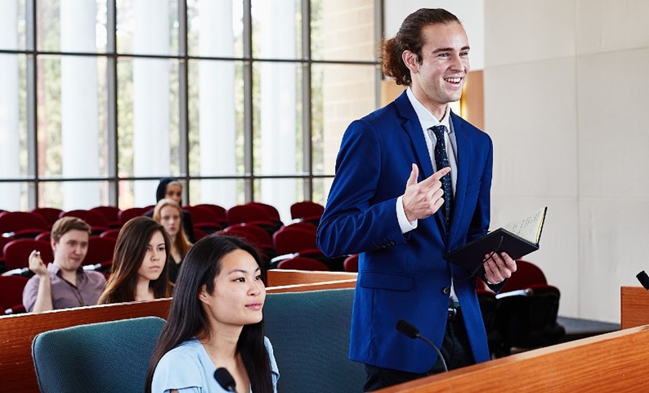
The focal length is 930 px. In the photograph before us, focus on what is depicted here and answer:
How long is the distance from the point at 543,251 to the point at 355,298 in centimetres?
785

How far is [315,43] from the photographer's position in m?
13.4

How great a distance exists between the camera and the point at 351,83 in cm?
1359

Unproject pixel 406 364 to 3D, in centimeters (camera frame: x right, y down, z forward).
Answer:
(19, 39, 215)

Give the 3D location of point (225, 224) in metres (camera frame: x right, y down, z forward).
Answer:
(-1.14, 0.32, 10.74)

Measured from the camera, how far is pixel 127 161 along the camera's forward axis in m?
12.1

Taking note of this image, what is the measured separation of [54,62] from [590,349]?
10.7 m

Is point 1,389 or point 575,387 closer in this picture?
point 575,387

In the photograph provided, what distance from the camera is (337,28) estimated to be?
13.6 m

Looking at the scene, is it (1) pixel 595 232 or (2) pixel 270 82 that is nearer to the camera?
(1) pixel 595 232

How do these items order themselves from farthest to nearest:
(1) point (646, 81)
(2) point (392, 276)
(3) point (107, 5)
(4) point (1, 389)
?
(3) point (107, 5)
(1) point (646, 81)
(4) point (1, 389)
(2) point (392, 276)

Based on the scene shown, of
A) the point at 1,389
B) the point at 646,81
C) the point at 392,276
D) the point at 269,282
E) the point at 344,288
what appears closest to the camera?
the point at 392,276

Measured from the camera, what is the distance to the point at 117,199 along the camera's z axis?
1204 centimetres

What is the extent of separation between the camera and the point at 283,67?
13117 mm

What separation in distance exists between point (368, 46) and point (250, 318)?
11593mm

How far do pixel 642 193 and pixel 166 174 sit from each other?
620 centimetres

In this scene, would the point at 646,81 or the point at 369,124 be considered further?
the point at 646,81

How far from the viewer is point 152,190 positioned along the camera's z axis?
12.3 metres

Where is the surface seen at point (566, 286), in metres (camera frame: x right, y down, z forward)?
(2.48, 0.92, 9.58)

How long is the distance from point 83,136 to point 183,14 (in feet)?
6.98

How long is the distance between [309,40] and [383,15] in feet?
3.97

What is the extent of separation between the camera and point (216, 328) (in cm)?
245

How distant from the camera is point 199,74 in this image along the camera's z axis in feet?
41.4
